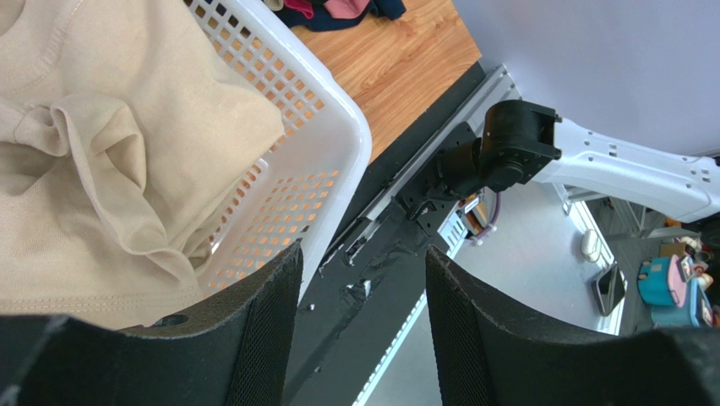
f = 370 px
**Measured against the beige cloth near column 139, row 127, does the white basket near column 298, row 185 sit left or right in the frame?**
right

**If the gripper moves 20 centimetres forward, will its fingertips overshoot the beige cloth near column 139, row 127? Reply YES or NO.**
YES

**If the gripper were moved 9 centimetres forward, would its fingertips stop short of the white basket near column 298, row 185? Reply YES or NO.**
YES

